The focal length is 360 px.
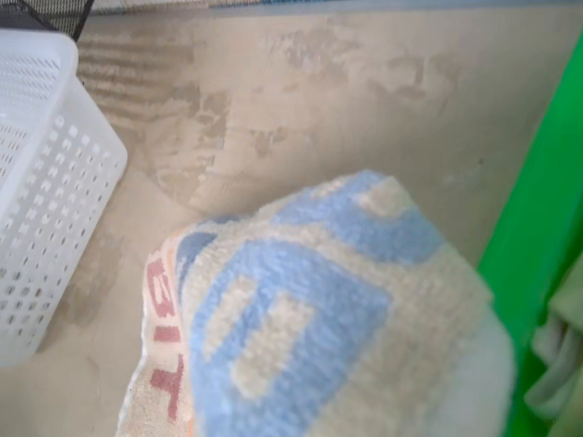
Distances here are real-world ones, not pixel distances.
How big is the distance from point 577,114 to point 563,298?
0.239 ft

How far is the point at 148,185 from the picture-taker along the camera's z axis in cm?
30.5

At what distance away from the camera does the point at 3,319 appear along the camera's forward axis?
23.5 cm

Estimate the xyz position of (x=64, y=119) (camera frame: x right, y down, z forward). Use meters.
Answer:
(-0.159, -0.065, 0.232)

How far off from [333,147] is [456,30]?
0.110m

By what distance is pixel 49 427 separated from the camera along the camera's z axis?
261 mm

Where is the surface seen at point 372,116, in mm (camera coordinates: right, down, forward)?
(55, -67, 258)

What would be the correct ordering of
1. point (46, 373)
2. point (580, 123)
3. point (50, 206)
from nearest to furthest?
point (580, 123), point (50, 206), point (46, 373)

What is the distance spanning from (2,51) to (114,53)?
0.409 feet

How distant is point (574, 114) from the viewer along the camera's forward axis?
12.4 cm

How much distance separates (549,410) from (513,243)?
71 mm

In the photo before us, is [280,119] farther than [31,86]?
No

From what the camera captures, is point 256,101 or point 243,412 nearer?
point 243,412

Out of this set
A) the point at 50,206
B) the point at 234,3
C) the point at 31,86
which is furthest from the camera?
the point at 234,3

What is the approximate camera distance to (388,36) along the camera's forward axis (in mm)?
274

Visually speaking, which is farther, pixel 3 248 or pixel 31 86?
pixel 31 86

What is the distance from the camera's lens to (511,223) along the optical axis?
11.9cm

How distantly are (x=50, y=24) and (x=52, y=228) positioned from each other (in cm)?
14.8

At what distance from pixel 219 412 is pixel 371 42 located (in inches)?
10.70

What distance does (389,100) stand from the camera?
0.258m

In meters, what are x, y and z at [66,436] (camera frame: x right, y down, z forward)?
(-0.169, 0.153, 0.254)

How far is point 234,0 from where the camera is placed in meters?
0.364

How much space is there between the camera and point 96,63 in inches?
15.40
